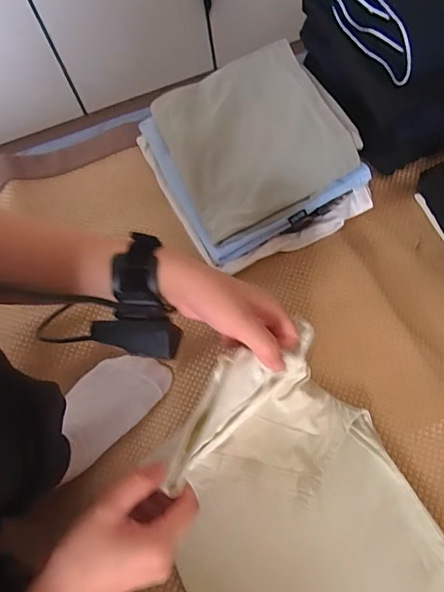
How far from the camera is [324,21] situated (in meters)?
0.587

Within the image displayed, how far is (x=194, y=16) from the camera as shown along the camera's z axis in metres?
1.281

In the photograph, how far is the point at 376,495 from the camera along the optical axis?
0.427 meters

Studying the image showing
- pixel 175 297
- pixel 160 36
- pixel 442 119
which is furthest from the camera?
pixel 160 36

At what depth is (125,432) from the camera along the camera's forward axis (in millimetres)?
533

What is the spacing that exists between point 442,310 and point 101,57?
1.381m

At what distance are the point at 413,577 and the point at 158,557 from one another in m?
0.263

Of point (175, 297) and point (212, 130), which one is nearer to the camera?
point (175, 297)

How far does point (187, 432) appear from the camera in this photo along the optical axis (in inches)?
13.85

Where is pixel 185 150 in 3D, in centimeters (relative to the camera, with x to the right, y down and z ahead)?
(-4.1, -19.7, 63.0)

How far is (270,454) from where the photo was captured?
466mm

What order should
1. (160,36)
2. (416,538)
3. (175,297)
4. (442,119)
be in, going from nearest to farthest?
(175,297) → (416,538) → (442,119) → (160,36)

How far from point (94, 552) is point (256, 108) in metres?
0.523

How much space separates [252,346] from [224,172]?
1.016ft

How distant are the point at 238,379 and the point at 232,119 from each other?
392mm

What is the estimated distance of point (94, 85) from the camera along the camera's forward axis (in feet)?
5.115

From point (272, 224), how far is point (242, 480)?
29.6 cm

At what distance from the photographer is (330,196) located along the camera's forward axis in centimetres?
53.9

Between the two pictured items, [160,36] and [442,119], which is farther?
[160,36]

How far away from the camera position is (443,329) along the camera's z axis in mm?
500

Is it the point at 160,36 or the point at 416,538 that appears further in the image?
the point at 160,36

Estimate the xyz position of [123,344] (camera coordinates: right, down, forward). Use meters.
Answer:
(-0.075, 0.041, 0.377)

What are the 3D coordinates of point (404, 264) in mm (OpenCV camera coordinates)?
(240, -39, 547)
